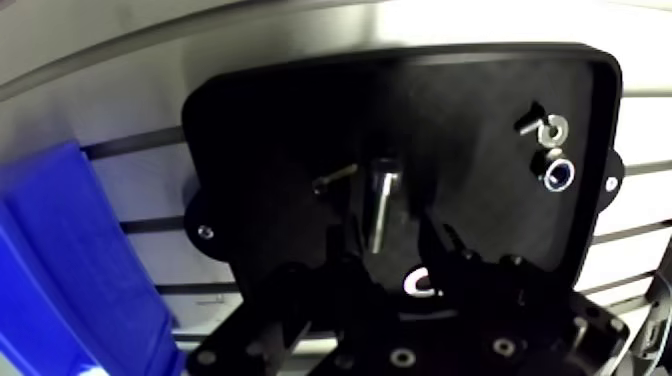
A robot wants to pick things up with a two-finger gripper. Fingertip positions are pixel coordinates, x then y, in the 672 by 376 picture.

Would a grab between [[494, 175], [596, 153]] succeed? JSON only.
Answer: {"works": false, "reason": "blocked"}

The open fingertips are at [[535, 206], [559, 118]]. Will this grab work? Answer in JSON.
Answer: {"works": true}

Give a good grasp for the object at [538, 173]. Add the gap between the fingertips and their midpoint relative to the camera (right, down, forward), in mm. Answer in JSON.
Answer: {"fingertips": [[551, 200], [556, 126]], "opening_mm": 43, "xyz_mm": [118, -14, 168]}

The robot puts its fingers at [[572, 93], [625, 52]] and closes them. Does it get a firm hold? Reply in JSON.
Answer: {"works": true}

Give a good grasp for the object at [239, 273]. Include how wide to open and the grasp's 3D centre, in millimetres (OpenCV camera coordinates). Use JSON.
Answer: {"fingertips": [[439, 89], [444, 19]], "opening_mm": 30, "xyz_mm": [50, -57, 146]}

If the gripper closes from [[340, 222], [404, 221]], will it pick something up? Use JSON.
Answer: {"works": true}

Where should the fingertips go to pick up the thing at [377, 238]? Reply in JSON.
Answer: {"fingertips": [[339, 196], [409, 204]]}

